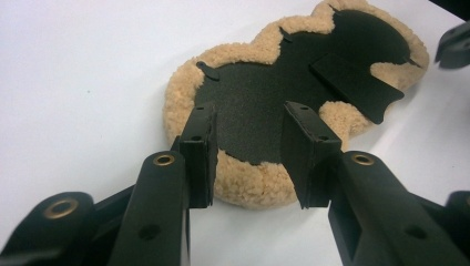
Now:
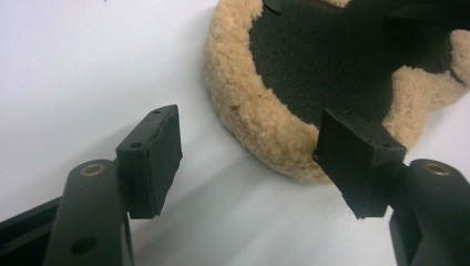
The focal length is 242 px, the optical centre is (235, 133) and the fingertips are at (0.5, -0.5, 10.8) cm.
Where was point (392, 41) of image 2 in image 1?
[316, 83]
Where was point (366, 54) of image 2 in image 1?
[294, 98]
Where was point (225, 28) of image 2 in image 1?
[173, 100]
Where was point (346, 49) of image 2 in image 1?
[277, 96]
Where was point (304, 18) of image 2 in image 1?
[239, 79]
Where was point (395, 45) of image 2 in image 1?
[318, 86]
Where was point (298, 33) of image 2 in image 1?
[235, 92]
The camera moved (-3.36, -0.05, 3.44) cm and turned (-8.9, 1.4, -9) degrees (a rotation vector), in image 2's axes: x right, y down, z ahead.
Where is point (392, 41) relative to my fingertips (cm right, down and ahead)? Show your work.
Same point in image 1: (316, 83)
Lens distortion: small
Without the rotation = (316, 83) rotated by (8.9, -1.4, 9) degrees = (323, 57)
Parallax in x = 323 - 392 = -69 px
Pixels from centre = 323 - 235 = 88 px
Depth = (focal length * move right - pixels from centre * move ahead) / parallax = (242 * (-3.36) - 88 * 3.44) / (-69) = (-813.12 - 302.72) / (-69) = -1115.84 / (-69) = 16.2 cm
Right of the camera: about 10.7 cm
Down from the camera: about -6.2 cm
Offset = (right, down, depth) - fingertips = (10.7, -6.2, 16.2) - (0.5, -0.5, 10.8) = (10.2, -5.7, 5.4) cm
Between the fingers? no
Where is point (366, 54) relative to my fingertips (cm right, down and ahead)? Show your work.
Same point in image 1: (294, 98)
Lens distortion: small
Without the rotation = (294, 98) rotated by (8.9, -1.4, 9) degrees = (297, 69)
Parallax in x = 297 - 366 = -69 px
Pixels from centre = 297 - 235 = 62 px
Depth = (focal length * move right - pixels from centre * move ahead) / parallax = (242 * (-3.36) - 62 * 3.44) / (-69) = (-813.12 - 213.28) / (-69) = -1026.4 / (-69) = 14.9 cm
Right of the camera = (x - centre x) * depth / focal length = (366 - 235) * 14.9 / 242 = 8.1 cm
Down from the camera = (y - centre y) * depth / focal length = (54 - 133) * 14.9 / 242 = -4.9 cm
Offset = (right, down, depth) - fingertips = (8.1, -4.9, 14.9) - (0.5, -0.5, 10.8) = (7.6, -4.4, 4.1) cm
Between the fingers? no
